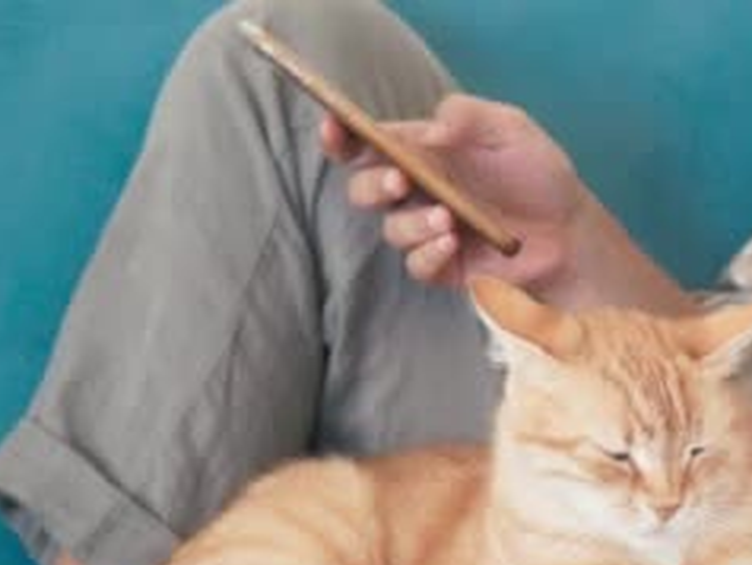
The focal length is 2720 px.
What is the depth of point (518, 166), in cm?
121.0
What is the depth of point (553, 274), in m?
1.237
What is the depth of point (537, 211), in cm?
122.8
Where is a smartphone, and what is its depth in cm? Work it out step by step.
Position in the image: (382, 141)
Endpoints: (239, 23), (515, 252)
Span in pixels = sqrt((515 - 239)^2 + (252 - 23)^2) = 359 px
Physical span: about 15.0 cm
Depth = focal length * physical span / span in pixels = 2720 * 15.0 / 359 = 113.6 cm
